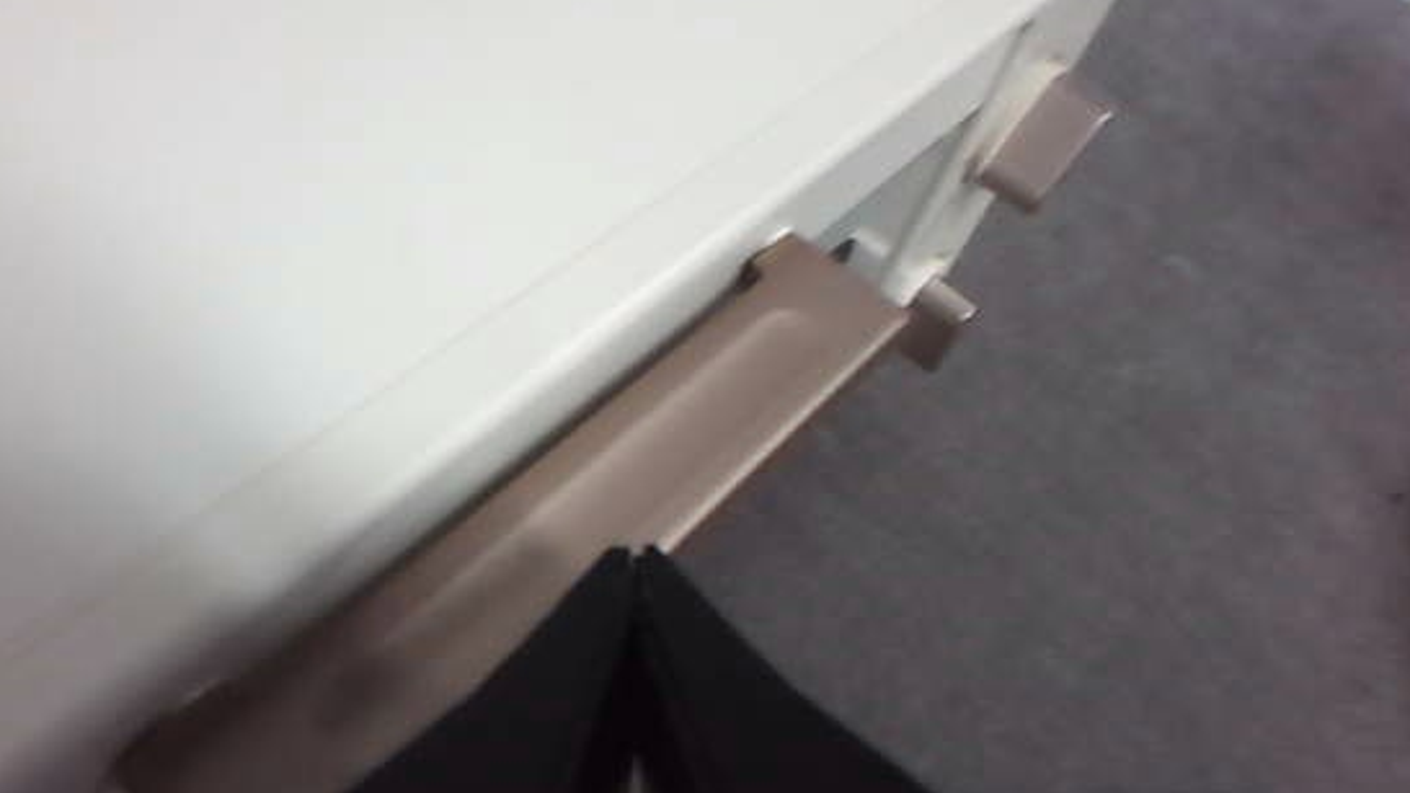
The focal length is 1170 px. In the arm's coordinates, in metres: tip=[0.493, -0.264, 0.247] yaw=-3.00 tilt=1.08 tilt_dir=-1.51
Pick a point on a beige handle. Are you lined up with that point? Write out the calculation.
Beige handle: pixel (662, 453)
Spot straight below the gripper: (618, 704)
Error right in the picture ≈ 0.007 m
Error up in the picture ≈ 0.044 m
Picture right, in the arm's axes = (cos(yaw), sin(yaw)) = (cos(-3.00), sin(-3.00)) = (-0.990, -0.141)
Picture up, in the arm's axes = (-sin(yaw), cos(yaw)) = (0.141, -0.990)
Move = error right × picture right + error up × picture up = 0.007 × (-0.990, -0.141) + 0.044 × (0.141, -0.990) = (-0.001, -0.045) m
New position = tip + move = (0.493, -0.264) + (-0.001, -0.045) = (0.492, -0.309) m
Length of the move = √((-0.001)² + (-0.045)²) = 0.045 m
Lined up (within 0.02 m)? 0.045 ≥ 0.02, so no
